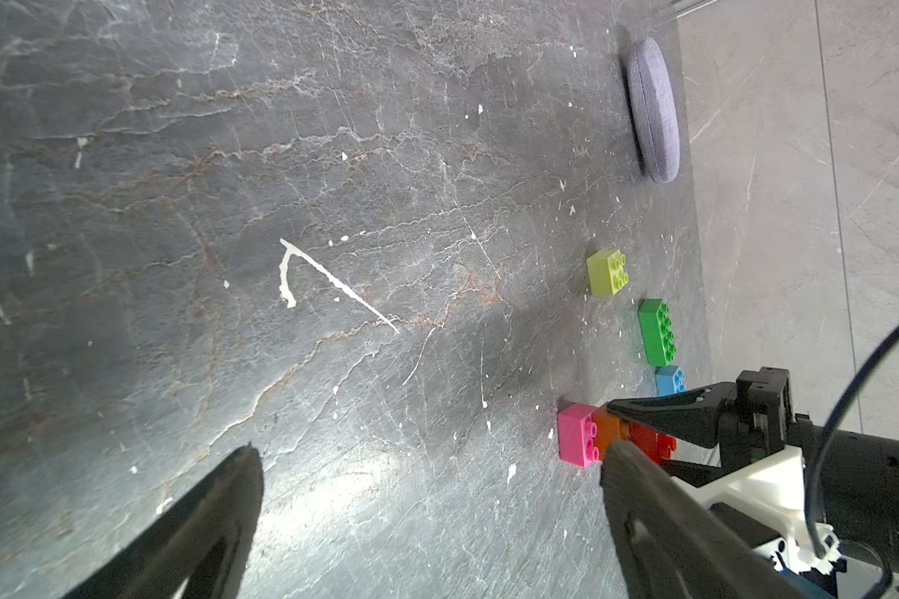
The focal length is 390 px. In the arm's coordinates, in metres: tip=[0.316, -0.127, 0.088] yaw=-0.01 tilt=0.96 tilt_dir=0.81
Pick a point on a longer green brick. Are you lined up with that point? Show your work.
Longer green brick: pixel (654, 318)
Where the gripper would land if lowered straight down: (297, 420)
Gap right in the picture ≈ 0.403 m
Gap up in the picture ≈ 0.039 m
Picture right, in the arm's axes = (cos(yaw), sin(yaw)) = (cos(-0.01), sin(-0.01)) = (1.000, -0.010)
Picture up, in the arm's axes = (-sin(yaw), cos(yaw)) = (0.010, 1.000)
Move = gap right × picture right + gap up × picture up = 0.403 × (1.000, -0.010) + 0.039 × (0.010, 1.000) = (0.403, 0.035) m
New position = tip + move = (0.316, -0.127) + (0.403, 0.035) = (0.719, -0.092) m
Distance to move = √(0.403² + 0.035²) = 0.405 m
Lined up (within 0.02 m)? 0.405 ≥ 0.02, so no
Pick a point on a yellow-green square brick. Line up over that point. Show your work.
Yellow-green square brick: pixel (608, 278)
Where the gripper would land if lowered straight down: (297, 420)
Gap right in the picture ≈ 0.268 m
Gap up in the picture ≈ 0.071 m
Picture right, in the arm's axes = (cos(yaw), sin(yaw)) = (cos(-0.01), sin(-0.01)) = (1.000, -0.010)
Picture up, in the arm's axes = (-sin(yaw), cos(yaw)) = (0.010, 1.000)
Move = gap right × picture right + gap up × picture up = 0.268 × (1.000, -0.010) + 0.071 × (0.010, 1.000) = (0.269, 0.068) m
New position = tip + move = (0.316, -0.127) + (0.269, 0.068) = (0.585, -0.059) m
Distance to move = √(0.269² + 0.068²) = 0.277 m
Lined up to begin with (within 0.02 m)? 0.277 ≥ 0.02, so no
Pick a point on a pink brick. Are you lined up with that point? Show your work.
Pink brick: pixel (578, 431)
Where the gripper would land if lowered straight down: (297, 420)
Gap right in the picture ≈ 0.206 m
Gap up in the picture ≈ -0.037 m
Picture right, in the arm's axes = (cos(yaw), sin(yaw)) = (cos(-0.01), sin(-0.01)) = (1.000, -0.010)
Picture up, in the arm's axes = (-sin(yaw), cos(yaw)) = (0.010, 1.000)
Move = gap right × picture right + gap up × picture up = 0.206 × (1.000, -0.010) + (-0.037) × (0.010, 1.000) = (0.206, -0.039) m
New position = tip + move = (0.316, -0.127) + (0.206, -0.039) = (0.522, -0.166) m
Distance to move = √(0.206² + (-0.039)²) = 0.210 m
Lined up (within 0.02 m)? 0.210 ≥ 0.02, so no
